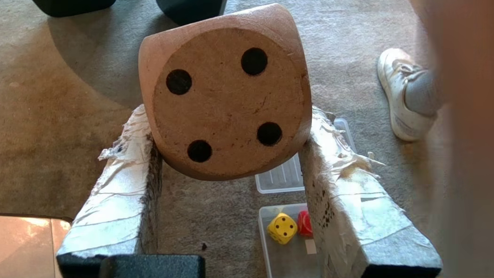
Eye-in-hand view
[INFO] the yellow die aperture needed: 0.05 m.
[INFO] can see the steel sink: No.
